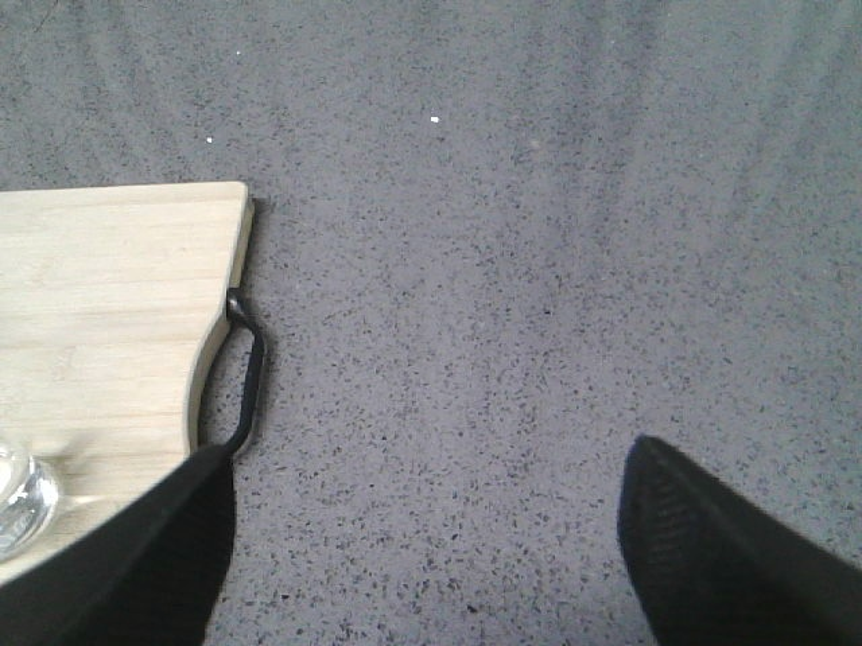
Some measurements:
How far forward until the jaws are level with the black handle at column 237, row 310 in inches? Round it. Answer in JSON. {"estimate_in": 9}
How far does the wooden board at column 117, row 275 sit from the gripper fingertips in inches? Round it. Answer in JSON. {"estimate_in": 11}
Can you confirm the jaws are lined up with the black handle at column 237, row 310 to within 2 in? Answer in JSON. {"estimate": false}
